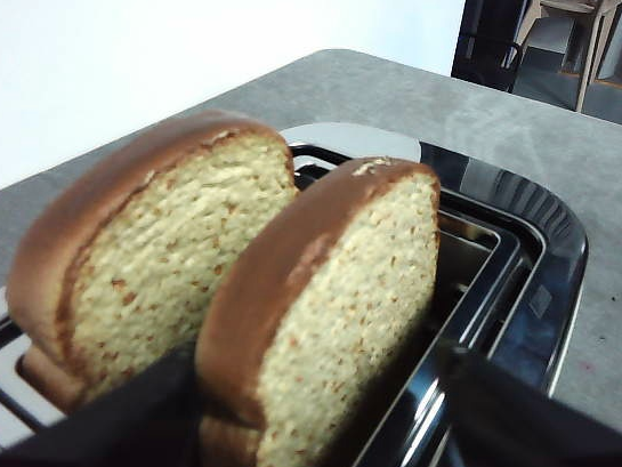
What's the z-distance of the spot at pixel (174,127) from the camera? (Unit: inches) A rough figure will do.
7 inches
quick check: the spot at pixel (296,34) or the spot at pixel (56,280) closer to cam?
the spot at pixel (56,280)
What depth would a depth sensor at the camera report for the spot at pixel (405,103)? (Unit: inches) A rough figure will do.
30 inches
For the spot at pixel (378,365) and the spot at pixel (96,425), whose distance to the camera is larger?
the spot at pixel (378,365)
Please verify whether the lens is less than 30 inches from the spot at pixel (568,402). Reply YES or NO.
YES
